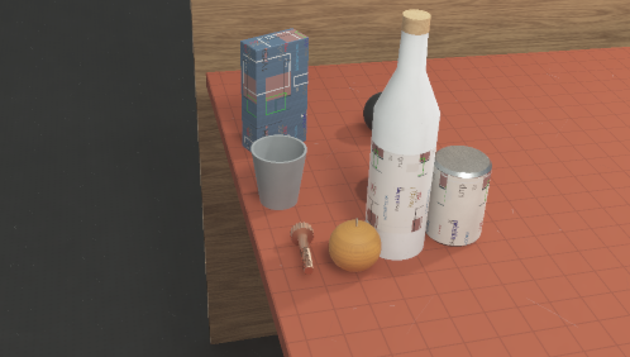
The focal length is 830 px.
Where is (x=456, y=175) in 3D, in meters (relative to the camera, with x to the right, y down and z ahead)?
(0.168, -0.004, 0.974)

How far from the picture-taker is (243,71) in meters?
1.16

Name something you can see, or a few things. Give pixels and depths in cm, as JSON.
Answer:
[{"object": "bolt", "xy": [302, 239], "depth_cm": 100.3}, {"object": "bottle", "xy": [404, 147], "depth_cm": 92.1}, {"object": "can", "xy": [458, 195], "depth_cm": 98.6}, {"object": "cup", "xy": [278, 175], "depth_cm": 105.2}]

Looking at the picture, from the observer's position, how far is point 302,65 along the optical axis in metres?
1.17

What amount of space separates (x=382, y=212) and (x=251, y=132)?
0.968 ft

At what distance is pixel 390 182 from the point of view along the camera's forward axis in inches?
37.40

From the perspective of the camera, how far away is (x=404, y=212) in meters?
0.97

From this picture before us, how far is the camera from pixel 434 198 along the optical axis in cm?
101.0

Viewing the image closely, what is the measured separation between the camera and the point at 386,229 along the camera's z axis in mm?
985

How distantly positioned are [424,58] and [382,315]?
0.29 meters

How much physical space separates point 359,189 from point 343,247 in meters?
0.20

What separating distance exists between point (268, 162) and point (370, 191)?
0.14 m

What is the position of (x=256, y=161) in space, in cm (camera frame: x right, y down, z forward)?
(-7.4, -2.2, 105.6)

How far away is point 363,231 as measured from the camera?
959 mm

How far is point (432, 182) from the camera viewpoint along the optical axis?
1.01m
